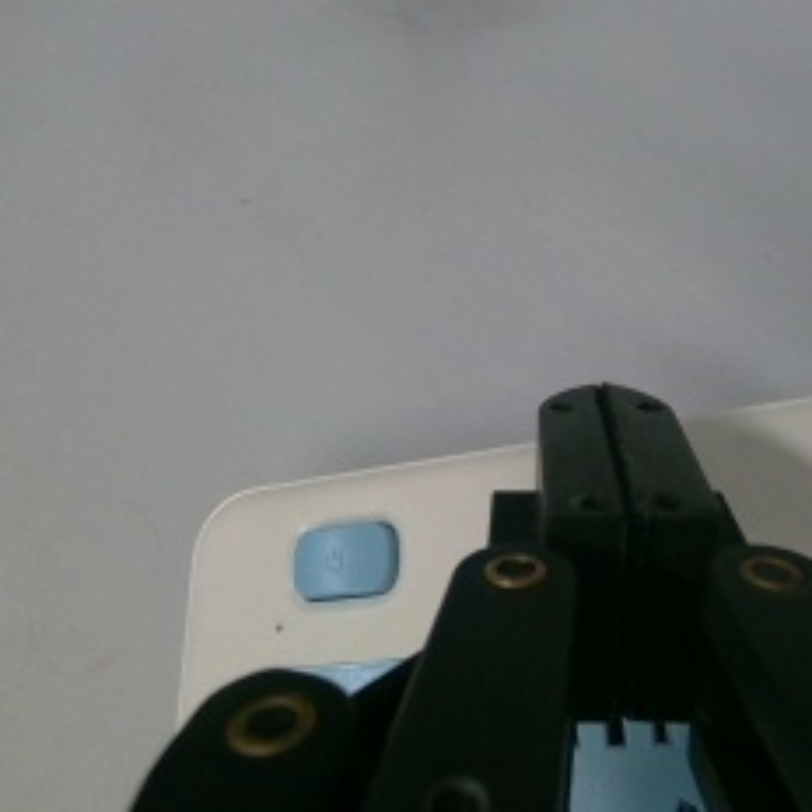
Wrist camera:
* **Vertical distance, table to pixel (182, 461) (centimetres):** 0
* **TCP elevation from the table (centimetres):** 3
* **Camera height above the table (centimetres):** 14
